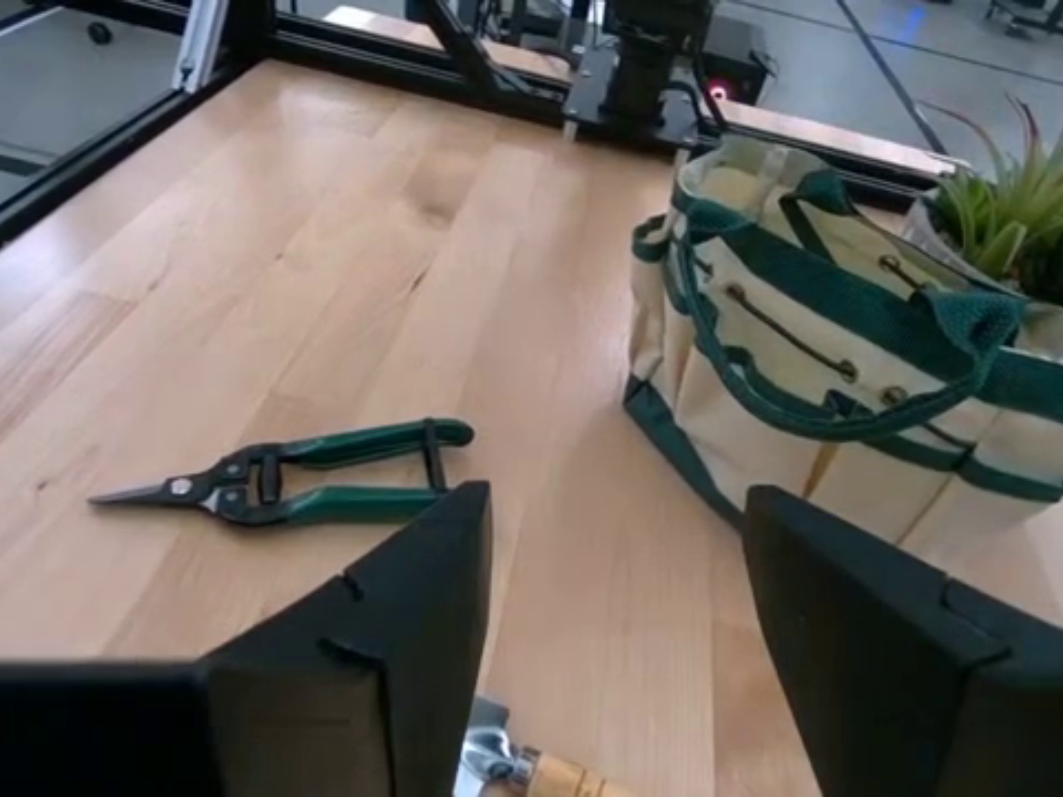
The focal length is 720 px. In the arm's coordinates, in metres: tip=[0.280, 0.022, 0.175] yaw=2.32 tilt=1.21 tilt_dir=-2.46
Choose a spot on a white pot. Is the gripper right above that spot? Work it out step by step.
White pot: at (1048, 211)
Spot straight below the gripper: below the image
Gap right in the image ≈ 0.228 m
Gap up in the image ≈ 0.242 m
Image right, in the arm's axes = (cos(yaw), sin(yaw)) = (cos(2.32), sin(2.32)) = (-0.681, 0.732)
Image up, in the arm's axes = (-sin(yaw), cos(yaw)) = (-0.732, -0.681)
Move = gap right × image right + gap up × image up = 0.228 × (-0.681, 0.732) + 0.242 × (-0.732, -0.681) = (-0.332, 0.002) m
New position = tip + move = (0.280, 0.022) + (-0.332, 0.002) = (-0.052, 0.024) m
Distance to move = √((-0.332)² + 0.002²) = 0.332 m
Lined up (within 0.02 m)? 0.332 ≥ 0.02, so no
